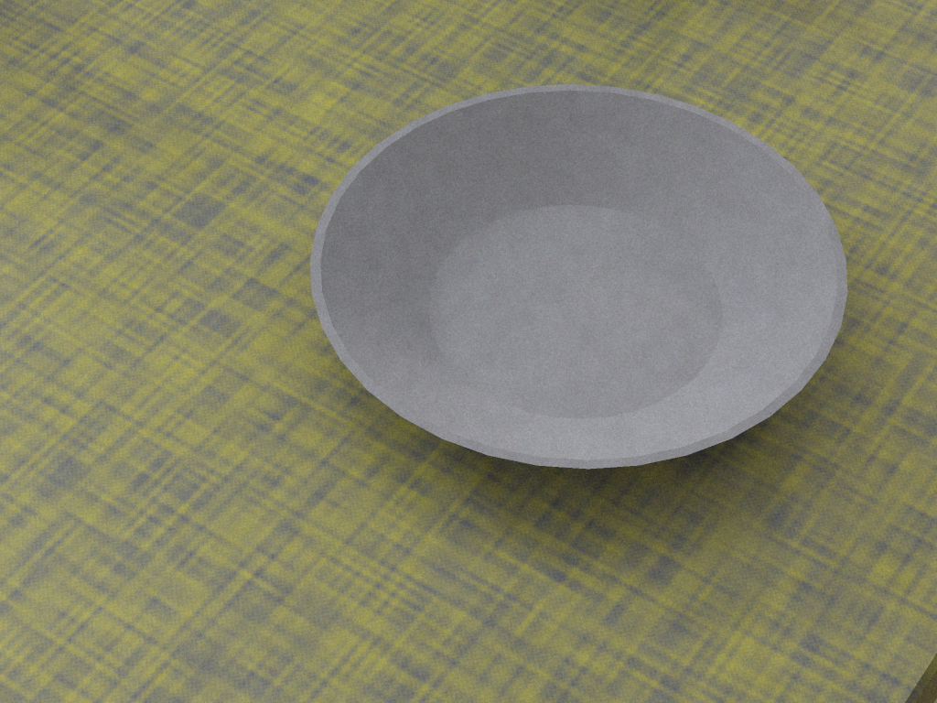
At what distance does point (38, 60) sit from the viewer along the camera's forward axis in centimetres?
68.9

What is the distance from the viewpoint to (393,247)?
0.61 meters

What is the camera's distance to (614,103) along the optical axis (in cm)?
64.0

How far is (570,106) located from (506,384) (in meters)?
0.10

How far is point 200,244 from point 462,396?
106mm

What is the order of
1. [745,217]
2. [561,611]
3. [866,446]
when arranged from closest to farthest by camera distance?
[561,611] → [866,446] → [745,217]

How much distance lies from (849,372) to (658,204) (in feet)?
0.27

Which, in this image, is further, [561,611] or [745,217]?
[745,217]

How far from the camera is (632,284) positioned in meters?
0.61

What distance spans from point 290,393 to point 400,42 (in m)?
0.16

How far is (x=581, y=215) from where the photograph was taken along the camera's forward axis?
0.63 meters

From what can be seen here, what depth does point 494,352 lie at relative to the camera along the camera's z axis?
594 mm

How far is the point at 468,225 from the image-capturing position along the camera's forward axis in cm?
62.8

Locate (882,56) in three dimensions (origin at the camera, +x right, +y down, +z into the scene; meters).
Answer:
(0.139, -0.099, 0.689)

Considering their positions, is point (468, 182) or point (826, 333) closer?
point (826, 333)

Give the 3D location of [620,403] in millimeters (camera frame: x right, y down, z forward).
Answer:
(43, 15, 582)

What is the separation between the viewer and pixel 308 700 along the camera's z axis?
521 millimetres
